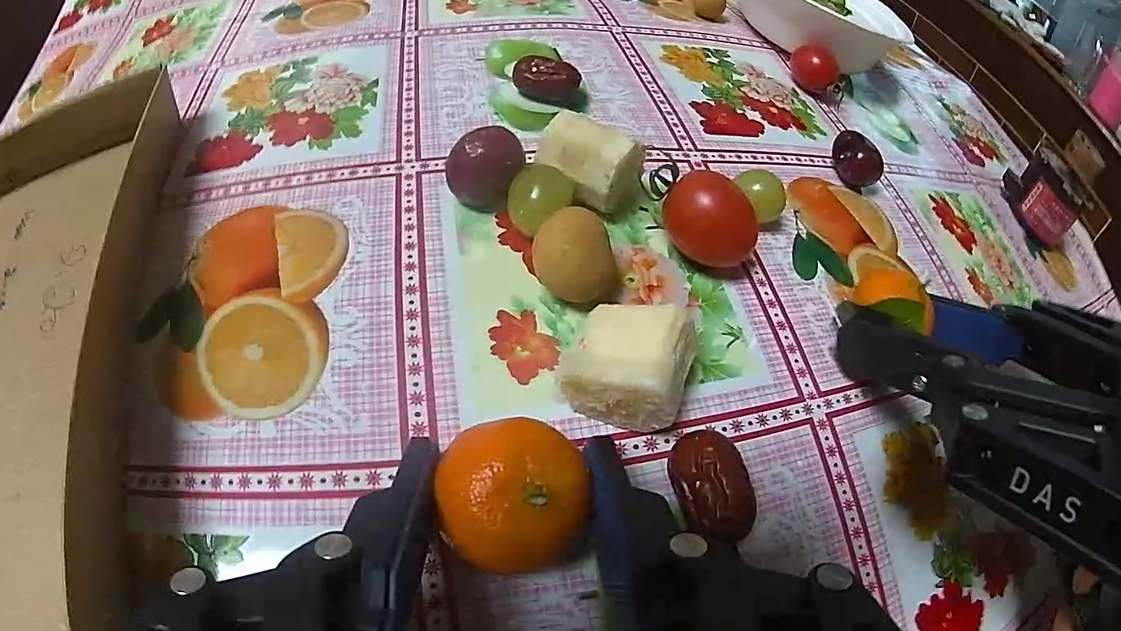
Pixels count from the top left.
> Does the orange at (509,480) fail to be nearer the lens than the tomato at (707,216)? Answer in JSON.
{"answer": "no"}
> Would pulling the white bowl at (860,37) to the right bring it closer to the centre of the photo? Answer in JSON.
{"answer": "no"}
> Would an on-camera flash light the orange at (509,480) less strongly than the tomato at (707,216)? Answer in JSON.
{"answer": "no"}
